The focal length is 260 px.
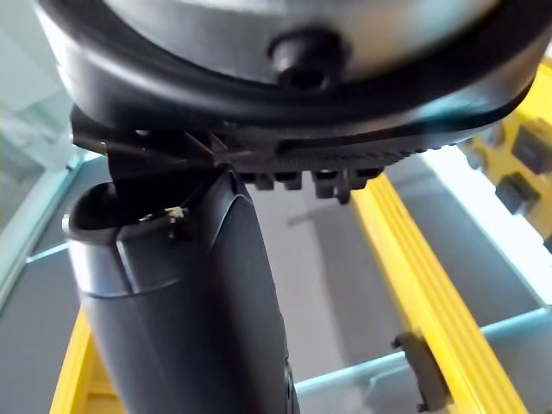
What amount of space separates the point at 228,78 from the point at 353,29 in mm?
23

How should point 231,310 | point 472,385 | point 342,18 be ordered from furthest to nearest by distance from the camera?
point 472,385, point 231,310, point 342,18

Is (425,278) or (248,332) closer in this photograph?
(248,332)

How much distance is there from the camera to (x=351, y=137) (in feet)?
0.20

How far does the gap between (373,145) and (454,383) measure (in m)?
0.38

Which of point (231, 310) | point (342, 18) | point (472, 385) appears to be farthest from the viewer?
point (472, 385)

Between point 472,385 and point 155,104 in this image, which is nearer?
point 155,104

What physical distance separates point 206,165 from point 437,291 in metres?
0.39

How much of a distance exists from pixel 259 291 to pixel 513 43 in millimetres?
79

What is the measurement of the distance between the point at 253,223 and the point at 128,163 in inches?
1.46

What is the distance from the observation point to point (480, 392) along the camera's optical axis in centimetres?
29.2

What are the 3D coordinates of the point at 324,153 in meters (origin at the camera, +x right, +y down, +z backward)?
(0.012, -0.016, -0.072)

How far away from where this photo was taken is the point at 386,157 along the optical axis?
0.07m

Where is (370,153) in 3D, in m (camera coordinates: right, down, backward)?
(0.024, -0.016, -0.071)

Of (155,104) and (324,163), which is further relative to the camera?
(324,163)

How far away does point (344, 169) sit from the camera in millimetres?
85

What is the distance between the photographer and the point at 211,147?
2.66 inches

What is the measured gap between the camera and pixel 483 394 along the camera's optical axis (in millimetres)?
291

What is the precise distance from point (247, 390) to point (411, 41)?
0.09 meters

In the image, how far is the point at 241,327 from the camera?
67 mm

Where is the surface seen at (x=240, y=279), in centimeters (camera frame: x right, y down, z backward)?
(-1.1, 1.8, -6.8)

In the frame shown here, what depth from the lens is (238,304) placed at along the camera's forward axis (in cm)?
6.6

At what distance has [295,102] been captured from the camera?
5.1 cm
